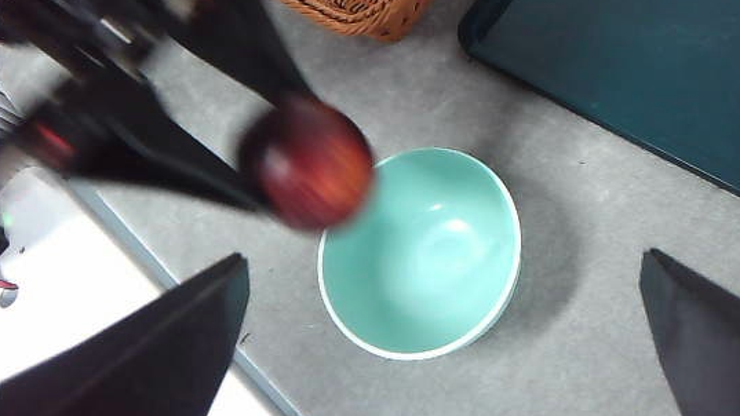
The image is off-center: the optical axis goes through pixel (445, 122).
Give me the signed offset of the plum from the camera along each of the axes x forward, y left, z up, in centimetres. (22.9, 5.1, -1.6)
